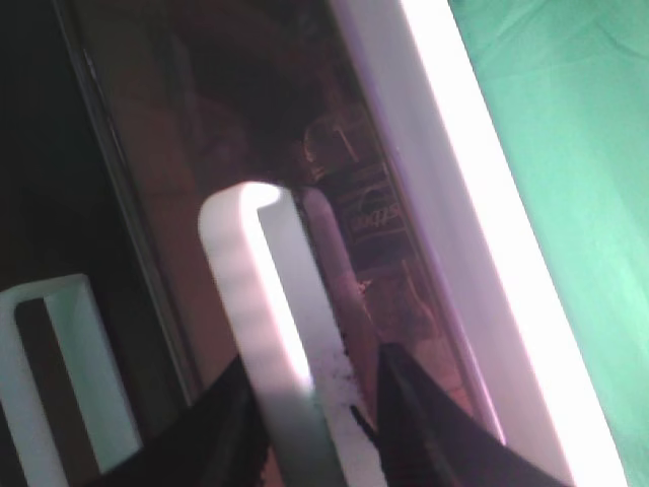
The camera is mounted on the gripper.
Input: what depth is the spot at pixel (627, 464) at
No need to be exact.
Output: ~12 inches
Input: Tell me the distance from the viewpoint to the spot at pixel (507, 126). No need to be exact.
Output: ~12 inches
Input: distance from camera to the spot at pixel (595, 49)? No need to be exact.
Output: ~11 inches
